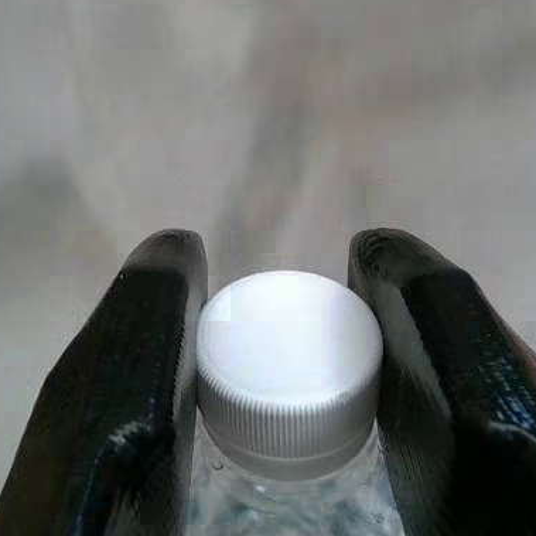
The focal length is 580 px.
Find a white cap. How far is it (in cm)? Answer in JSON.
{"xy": [289, 350], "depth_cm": 8.0}
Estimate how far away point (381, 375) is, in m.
0.082
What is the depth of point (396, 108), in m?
0.804
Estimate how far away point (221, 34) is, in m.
0.862
